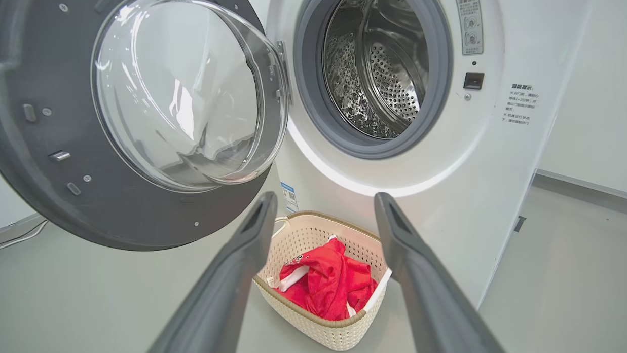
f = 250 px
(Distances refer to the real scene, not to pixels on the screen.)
Prompt: Please give distance of the point at x=206, y=255 from the point at x=448, y=79.
Response: It's about 70 centimetres.

Prompt: The point at x=79, y=96 to the point at x=59, y=313, how far?
Response: My estimate is 66 centimetres.

Prompt: am i right that the point at x=217, y=313 is further from camera than the point at x=79, y=96
Response: no

Prompt: Compare the point at x=206, y=255 with the point at x=448, y=79: which one is closer to the camera?
Response: That's the point at x=448, y=79.

Prompt: Checking: how far is the point at x=59, y=313 from my camera right now?
Response: That's 56 centimetres.

